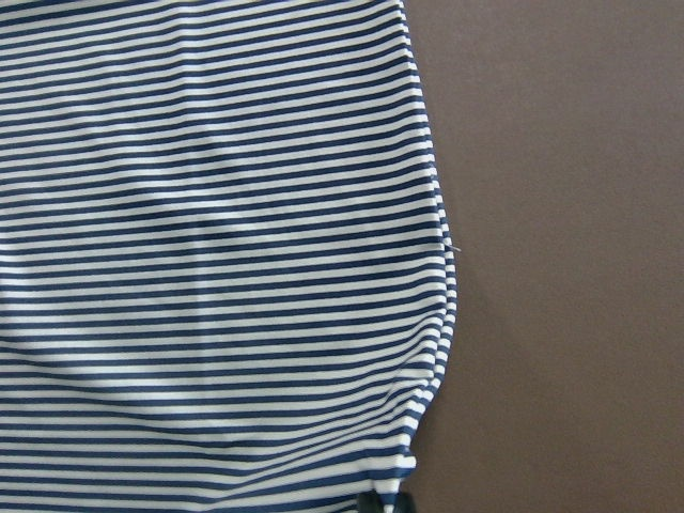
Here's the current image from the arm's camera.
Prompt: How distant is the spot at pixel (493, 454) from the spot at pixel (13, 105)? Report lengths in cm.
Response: 29.5

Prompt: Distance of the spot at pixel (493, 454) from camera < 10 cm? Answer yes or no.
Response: No

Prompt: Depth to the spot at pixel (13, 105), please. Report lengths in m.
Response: 0.263

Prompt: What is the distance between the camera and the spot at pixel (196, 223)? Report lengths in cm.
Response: 23.4

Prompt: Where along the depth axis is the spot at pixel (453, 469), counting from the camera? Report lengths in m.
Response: 0.207

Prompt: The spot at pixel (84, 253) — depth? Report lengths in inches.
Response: 9.7

